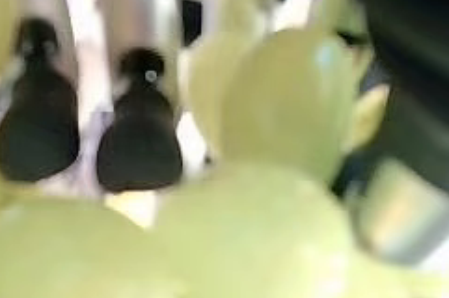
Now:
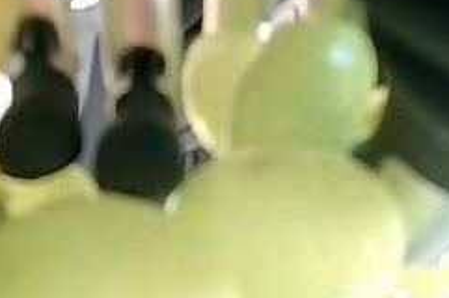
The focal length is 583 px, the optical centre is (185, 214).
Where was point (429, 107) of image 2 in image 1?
on the gripper
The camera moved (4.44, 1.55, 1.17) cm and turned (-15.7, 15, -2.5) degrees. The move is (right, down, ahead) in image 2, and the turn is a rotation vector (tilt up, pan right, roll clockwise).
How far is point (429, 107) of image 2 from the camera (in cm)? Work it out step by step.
Match in image 1: it moves with the camera, so can't triangulate
Depth by eye ≈ 6.6 cm
